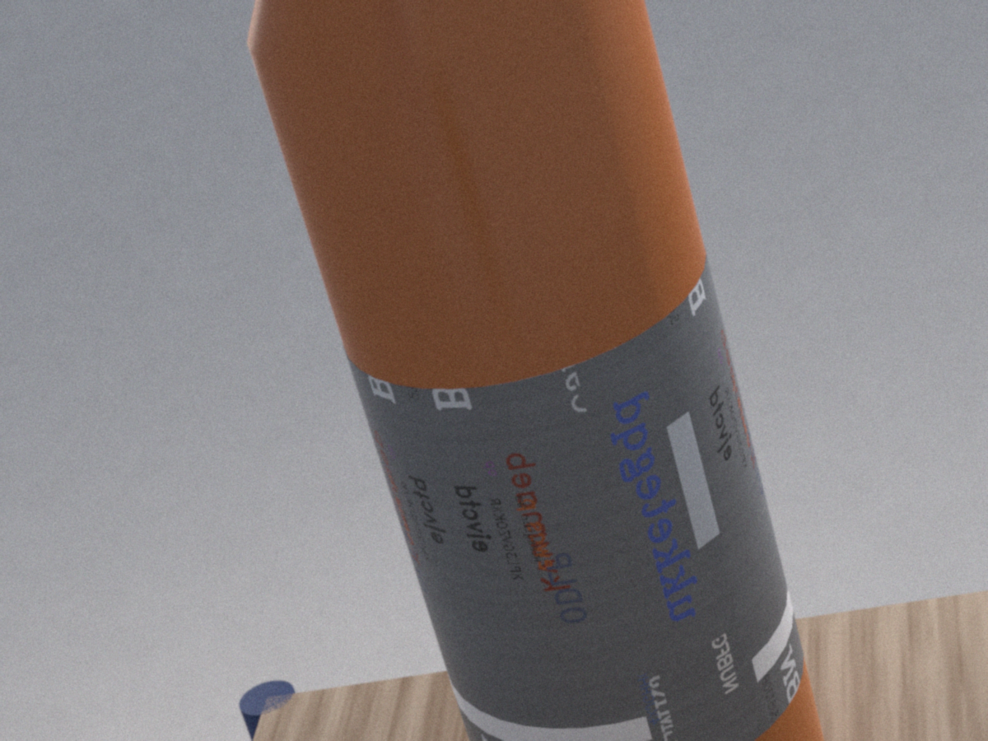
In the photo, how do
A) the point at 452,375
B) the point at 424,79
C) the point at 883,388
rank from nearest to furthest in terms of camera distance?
the point at 424,79 < the point at 452,375 < the point at 883,388

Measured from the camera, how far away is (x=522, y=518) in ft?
1.947

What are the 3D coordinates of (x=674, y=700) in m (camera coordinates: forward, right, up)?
(0.617, 0.043, -0.078)

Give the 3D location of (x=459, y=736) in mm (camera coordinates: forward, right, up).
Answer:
(738, -10, -103)

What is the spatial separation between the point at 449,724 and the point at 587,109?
0.246 metres

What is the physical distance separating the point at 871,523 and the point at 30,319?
772mm

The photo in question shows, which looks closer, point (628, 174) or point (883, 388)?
point (628, 174)

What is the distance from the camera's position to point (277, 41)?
0.561 m

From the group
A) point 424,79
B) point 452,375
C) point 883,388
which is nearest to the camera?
point 424,79

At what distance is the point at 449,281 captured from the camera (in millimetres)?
566

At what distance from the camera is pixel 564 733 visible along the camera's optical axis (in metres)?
0.623

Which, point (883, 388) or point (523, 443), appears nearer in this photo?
point (523, 443)

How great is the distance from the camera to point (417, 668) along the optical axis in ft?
4.535

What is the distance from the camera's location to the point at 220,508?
1594 mm

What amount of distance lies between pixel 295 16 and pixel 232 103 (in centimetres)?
168.9

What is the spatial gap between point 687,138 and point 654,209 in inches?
52.93

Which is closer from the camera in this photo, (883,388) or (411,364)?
(411,364)

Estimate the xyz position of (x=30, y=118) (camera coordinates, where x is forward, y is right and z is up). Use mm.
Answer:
(2330, -414, 225)

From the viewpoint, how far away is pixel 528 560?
0.599 meters

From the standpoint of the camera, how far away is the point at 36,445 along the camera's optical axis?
1737mm

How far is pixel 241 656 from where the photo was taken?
1437 mm

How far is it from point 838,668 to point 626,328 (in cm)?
18.1

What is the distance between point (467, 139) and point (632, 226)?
46 millimetres
